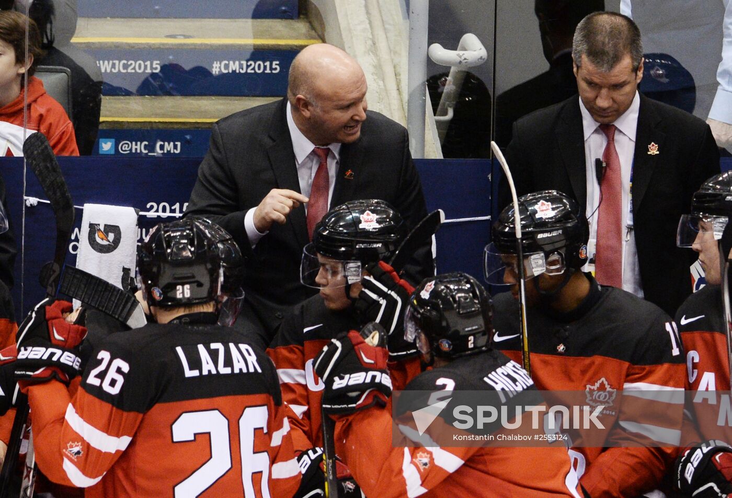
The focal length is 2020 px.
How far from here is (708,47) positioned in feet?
30.9

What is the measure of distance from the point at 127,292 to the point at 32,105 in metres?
2.65

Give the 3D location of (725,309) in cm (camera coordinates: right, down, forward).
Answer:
(114, 19, 641)

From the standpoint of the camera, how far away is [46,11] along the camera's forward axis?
918 centimetres

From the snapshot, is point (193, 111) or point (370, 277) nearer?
point (370, 277)

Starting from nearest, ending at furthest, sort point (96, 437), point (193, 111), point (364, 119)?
point (96, 437), point (364, 119), point (193, 111)

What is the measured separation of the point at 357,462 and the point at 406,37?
4.01m

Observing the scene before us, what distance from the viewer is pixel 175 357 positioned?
5195 mm

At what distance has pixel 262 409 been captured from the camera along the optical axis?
5.37m

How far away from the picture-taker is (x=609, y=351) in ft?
22.1

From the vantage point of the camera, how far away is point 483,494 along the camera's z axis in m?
5.43

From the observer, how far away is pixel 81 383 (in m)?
5.20

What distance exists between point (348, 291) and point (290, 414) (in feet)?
1.54

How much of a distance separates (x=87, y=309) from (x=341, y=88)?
151cm

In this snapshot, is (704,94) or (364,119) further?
(704,94)

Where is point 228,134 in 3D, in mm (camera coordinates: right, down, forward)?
(-551, -462, 8109)

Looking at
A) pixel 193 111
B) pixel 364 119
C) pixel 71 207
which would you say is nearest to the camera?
pixel 71 207

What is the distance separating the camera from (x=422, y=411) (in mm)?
5480

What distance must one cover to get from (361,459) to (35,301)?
12.4 feet

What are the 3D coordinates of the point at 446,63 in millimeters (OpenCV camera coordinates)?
(368, -846, 9203)

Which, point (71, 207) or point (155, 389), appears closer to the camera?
point (155, 389)

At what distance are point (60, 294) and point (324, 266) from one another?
7.42ft

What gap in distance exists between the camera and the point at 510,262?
697 cm
